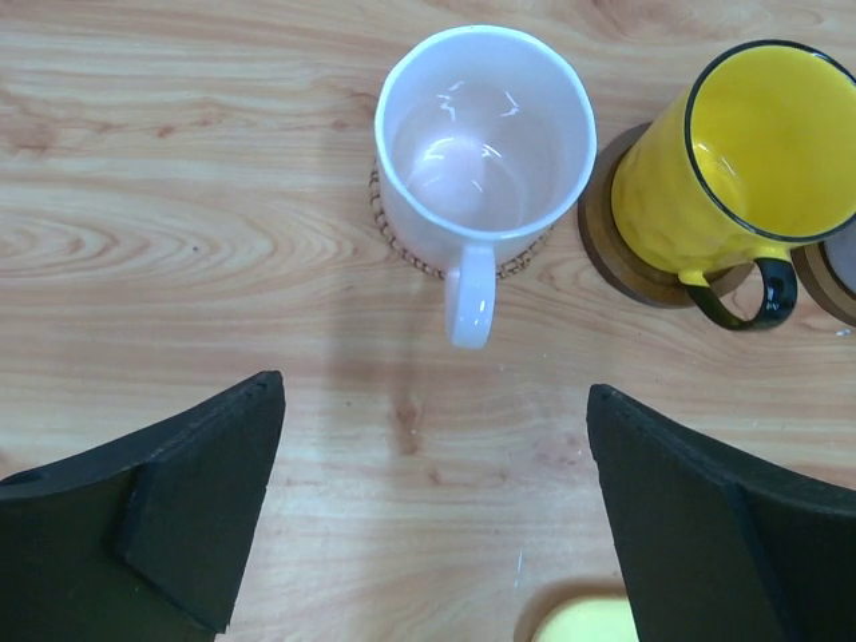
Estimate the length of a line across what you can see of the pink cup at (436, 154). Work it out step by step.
Physical span ≈ 7.9 cm
Opposite edges: (375, 116), (550, 226)
Apparent span = sqrt((550 - 375)^2 + (226 - 116)^2) = 207 px
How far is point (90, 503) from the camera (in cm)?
6.7
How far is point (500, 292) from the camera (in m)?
0.294
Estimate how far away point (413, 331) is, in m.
0.288
